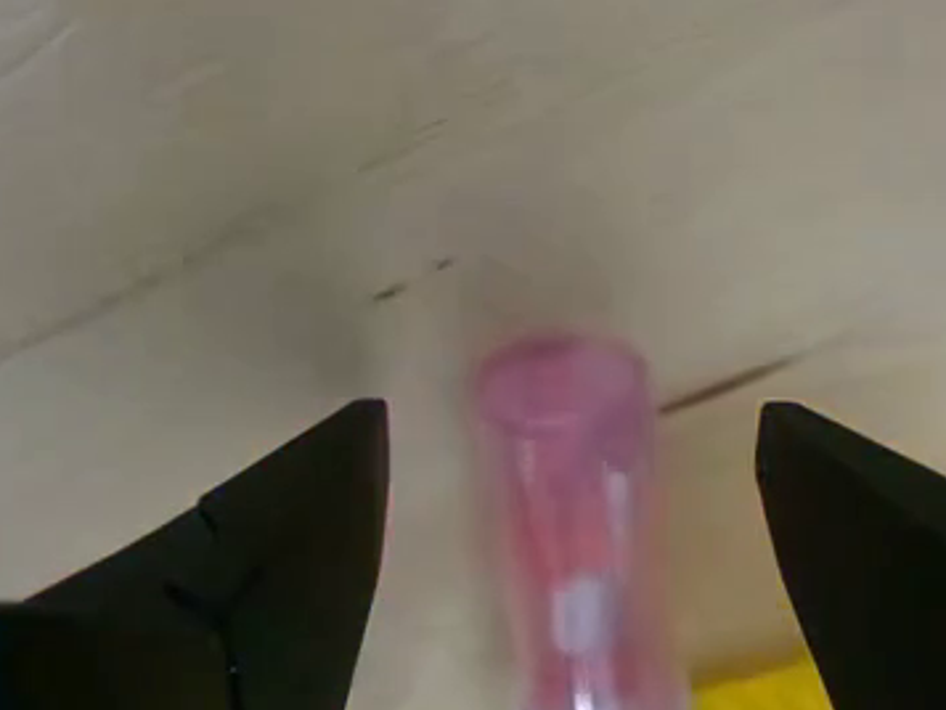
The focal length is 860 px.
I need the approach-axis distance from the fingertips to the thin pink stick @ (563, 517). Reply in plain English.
I'd say 2.2 centimeters.
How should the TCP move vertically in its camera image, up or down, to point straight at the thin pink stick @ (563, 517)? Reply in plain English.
It has to go down to point at the thin pink stick @ (563, 517).
